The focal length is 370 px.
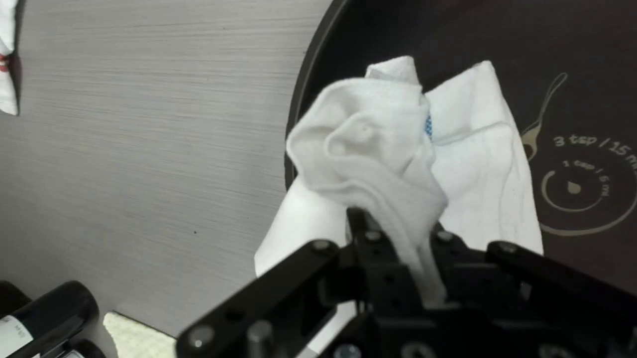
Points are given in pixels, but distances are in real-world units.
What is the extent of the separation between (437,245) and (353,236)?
0.03 m

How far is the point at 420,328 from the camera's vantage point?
0.08 metres

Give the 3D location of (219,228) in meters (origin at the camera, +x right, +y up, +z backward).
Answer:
(-0.100, -0.048, -0.366)

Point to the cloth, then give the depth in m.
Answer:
[368, 124], 0.150 m

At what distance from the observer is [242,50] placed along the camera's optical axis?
286 millimetres

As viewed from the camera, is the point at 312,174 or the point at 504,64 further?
the point at 504,64

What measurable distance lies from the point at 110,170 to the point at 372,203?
385 millimetres

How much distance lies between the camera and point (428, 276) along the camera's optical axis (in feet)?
0.37

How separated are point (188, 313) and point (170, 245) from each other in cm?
9.1

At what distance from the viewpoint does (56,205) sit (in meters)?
0.51

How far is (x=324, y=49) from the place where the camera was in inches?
7.62

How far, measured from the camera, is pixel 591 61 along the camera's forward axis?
18.8 centimetres

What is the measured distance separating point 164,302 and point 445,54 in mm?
425

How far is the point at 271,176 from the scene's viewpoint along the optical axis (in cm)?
31.4

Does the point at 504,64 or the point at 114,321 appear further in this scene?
the point at 114,321

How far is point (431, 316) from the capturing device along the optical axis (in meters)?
0.09

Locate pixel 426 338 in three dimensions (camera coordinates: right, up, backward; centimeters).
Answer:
(2.2, -3.2, -7.5)
